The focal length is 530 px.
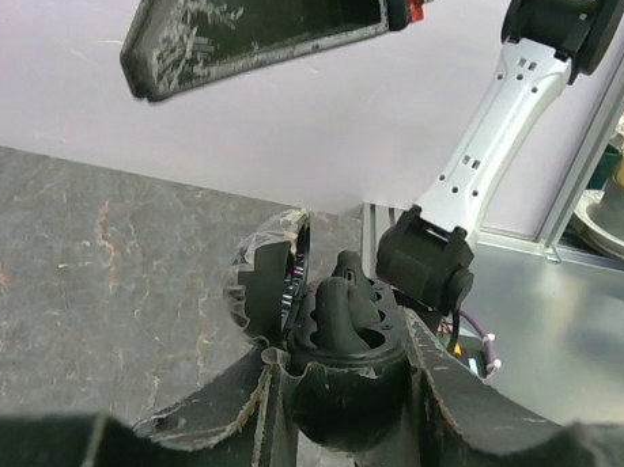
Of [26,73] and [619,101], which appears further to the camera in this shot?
[26,73]

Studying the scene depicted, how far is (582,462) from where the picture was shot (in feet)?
0.105

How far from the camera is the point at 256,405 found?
84 millimetres

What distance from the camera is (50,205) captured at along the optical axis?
0.676m

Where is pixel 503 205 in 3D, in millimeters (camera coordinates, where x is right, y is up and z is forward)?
(296, 43, 802)

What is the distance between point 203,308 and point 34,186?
0.313 m

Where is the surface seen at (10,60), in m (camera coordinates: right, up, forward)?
(-0.410, 0.235, 0.766)

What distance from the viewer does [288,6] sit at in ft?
0.530

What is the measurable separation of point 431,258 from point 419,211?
0.047m

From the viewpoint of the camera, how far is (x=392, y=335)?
4.38 inches

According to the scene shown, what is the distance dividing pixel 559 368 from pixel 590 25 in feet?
1.177

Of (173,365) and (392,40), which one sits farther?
(392,40)

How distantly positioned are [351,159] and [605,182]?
1.551ft

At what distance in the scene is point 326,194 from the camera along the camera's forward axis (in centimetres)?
81.8

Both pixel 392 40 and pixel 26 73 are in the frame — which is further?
pixel 26 73

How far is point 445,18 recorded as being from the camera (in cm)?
68.2

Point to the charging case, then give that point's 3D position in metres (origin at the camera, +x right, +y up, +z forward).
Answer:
[341, 335], at (0.006, -0.020, 0.102)

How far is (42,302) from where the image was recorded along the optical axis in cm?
53.5
